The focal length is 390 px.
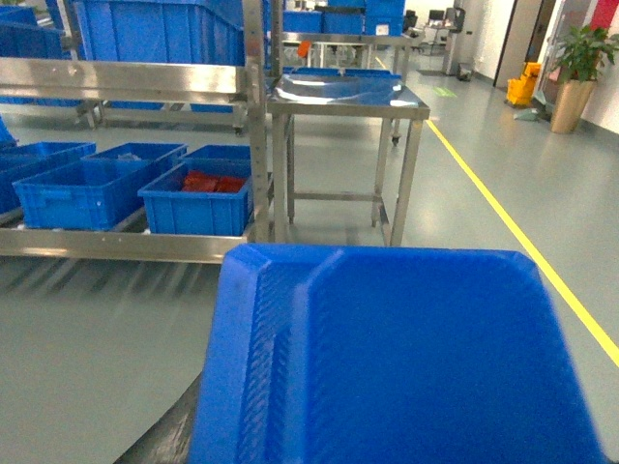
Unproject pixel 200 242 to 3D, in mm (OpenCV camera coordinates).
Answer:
(-408, -1, 1358)

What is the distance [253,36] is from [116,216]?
80.1 cm

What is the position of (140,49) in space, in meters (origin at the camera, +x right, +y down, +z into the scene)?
(-0.478, -0.521, 1.047)

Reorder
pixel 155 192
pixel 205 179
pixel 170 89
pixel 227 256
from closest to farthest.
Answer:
pixel 227 256 < pixel 170 89 < pixel 155 192 < pixel 205 179

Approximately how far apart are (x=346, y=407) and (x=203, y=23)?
1.207m

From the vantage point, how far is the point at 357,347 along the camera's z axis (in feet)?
0.223

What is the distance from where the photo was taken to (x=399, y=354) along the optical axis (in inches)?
2.69

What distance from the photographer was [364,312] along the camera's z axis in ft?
0.234

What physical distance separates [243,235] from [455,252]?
1332 mm

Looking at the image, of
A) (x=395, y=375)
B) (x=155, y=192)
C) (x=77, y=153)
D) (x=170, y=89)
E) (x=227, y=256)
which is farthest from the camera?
(x=77, y=153)

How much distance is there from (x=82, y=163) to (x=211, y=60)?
920mm

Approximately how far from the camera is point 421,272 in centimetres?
7.6

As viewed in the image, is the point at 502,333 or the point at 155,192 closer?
the point at 502,333

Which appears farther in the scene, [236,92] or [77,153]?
[77,153]

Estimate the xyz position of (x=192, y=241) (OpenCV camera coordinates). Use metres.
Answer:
(-0.434, -0.004, 1.355)

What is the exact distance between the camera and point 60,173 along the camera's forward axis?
5.082 ft

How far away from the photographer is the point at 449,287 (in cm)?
7.6

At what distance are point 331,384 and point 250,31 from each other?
1.244m

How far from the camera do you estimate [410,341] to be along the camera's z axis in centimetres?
7.0

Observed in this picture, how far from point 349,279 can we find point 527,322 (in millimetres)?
34

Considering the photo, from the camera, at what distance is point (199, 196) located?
1.304 metres

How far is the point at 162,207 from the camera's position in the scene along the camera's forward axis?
4.369 ft

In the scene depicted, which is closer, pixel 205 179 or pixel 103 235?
pixel 103 235
